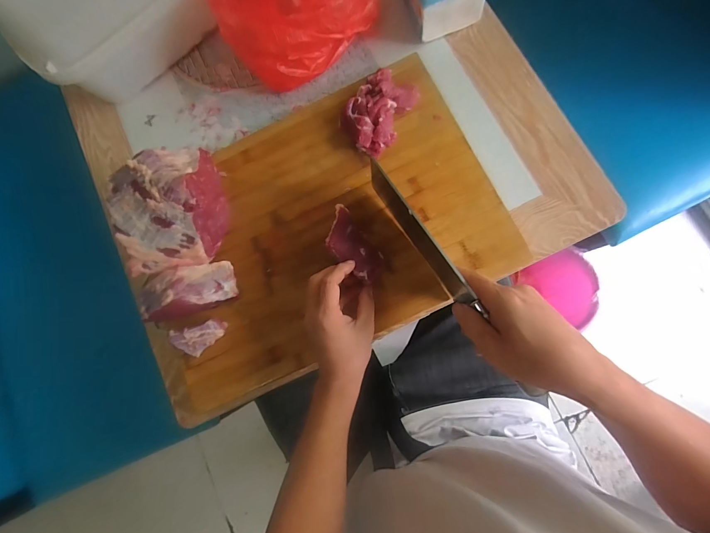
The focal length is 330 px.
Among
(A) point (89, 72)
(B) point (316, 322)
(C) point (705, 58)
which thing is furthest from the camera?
(C) point (705, 58)

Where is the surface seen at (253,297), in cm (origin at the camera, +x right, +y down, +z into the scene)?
(-14.1, 4.4, 45.4)

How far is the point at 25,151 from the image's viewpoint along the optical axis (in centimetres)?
108.7

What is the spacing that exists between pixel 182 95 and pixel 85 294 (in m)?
1.077

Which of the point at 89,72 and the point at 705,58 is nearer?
the point at 89,72

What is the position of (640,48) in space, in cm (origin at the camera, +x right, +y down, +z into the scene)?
(89.6, -68.6, 102.8)

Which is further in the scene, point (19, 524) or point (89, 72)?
point (19, 524)

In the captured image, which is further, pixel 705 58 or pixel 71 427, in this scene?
pixel 71 427

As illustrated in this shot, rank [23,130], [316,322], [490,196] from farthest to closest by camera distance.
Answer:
[23,130], [490,196], [316,322]

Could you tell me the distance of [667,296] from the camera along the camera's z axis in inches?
48.34

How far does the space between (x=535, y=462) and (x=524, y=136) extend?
420 mm

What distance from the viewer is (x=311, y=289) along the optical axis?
0.378 m

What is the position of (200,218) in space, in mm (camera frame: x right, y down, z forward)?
(-212, -66, 449)

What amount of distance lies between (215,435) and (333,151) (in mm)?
1188

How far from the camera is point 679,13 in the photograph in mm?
900

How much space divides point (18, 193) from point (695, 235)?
227.5cm

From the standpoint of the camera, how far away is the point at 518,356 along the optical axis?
0.901ft

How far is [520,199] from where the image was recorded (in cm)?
46.1

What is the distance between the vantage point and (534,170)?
0.468 meters

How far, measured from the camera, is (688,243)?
115.7 centimetres

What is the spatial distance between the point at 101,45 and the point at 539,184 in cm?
67.0

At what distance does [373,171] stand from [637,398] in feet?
1.203

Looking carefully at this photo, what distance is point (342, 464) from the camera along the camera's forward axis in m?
0.366
